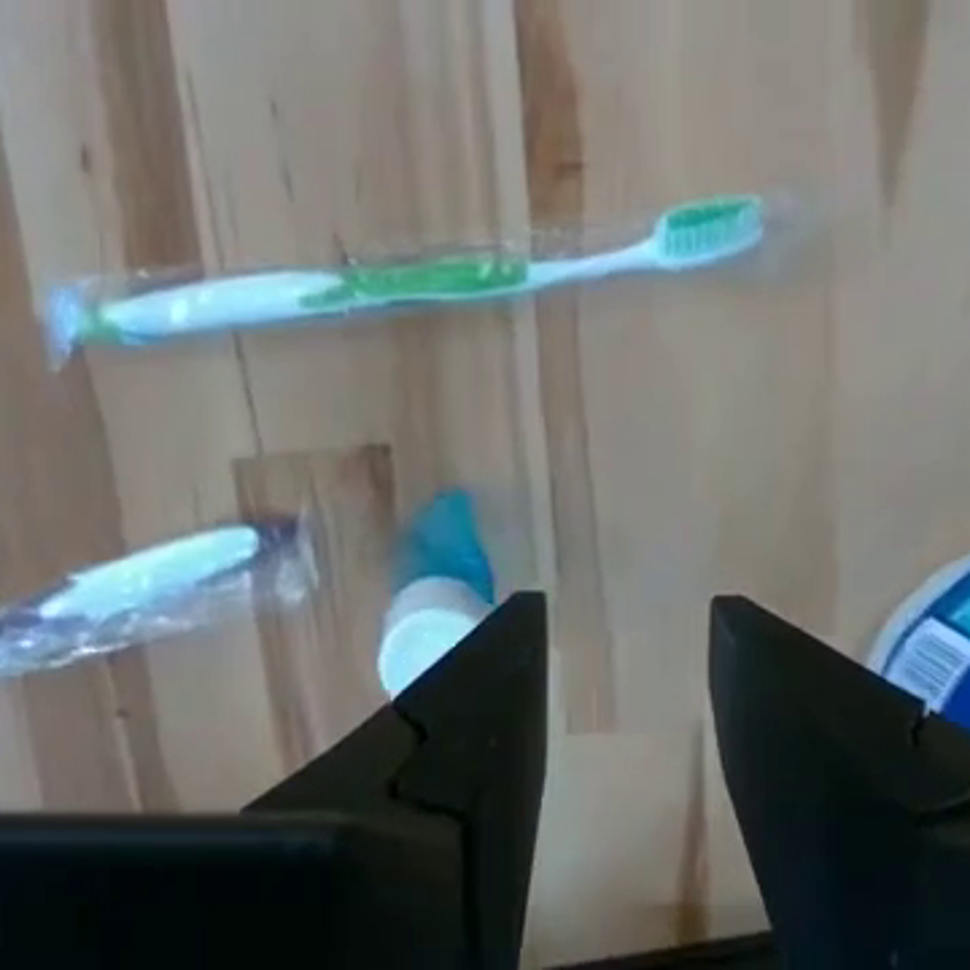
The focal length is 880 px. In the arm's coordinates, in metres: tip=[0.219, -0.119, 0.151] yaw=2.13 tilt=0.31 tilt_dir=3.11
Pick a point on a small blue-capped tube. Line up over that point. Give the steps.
Small blue-capped tube: at (429, 583)
Going straight down, the gripper lands at: (493, 512)
Error right in the picture ≈ -0.021 m
Error up in the picture ≈ -0.008 m
Picture right, in the arm's axes = (cos(yaw), sin(yaw)) = (cos(2.13), sin(2.13)) = (-0.531, 0.848)
Picture up, in the arm's axes = (-sin(yaw), cos(yaw)) = (-0.848, -0.531)
Move = error right × picture right + error up × picture up = -0.021 × (-0.531, 0.848) + (-0.008) × (-0.848, -0.531) = (0.018, -0.014) m
New position = tip + move = (0.219, -0.119) + (0.018, -0.014) = (0.237, -0.133) m
Distance to move = √(0.018² + (-0.014)²) = 0.023 m
Lined up to begin with (within 0.02 m)? 0.023 ≥ 0.02, so no
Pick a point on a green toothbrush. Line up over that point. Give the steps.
Green toothbrush: at (408, 270)
Going straight down, the gripper lands at: (493, 512)
Error right in the picture ≈ -0.024 m
Error up in the picture ≈ 0.069 m
Picture right, in the arm's axes = (cos(yaw), sin(yaw)) = (cos(2.13), sin(2.13)) = (-0.531, 0.848)
Picture up, in the arm's axes = (-sin(yaw), cos(yaw)) = (-0.848, -0.531)
Move = error right × picture right + error up × picture up = -0.024 × (-0.531, 0.848) + 0.069 × (-0.848, -0.531) = (-0.046, -0.057) m
New position = tip + move = (0.219, -0.119) + (-0.046, -0.057) = (0.173, -0.176) m
Distance to move = √((-0.046)² + (-0.057)²) = 0.073 m
Lined up to begin with (within 0.02 m)? 0.073 ≥ 0.02, so no
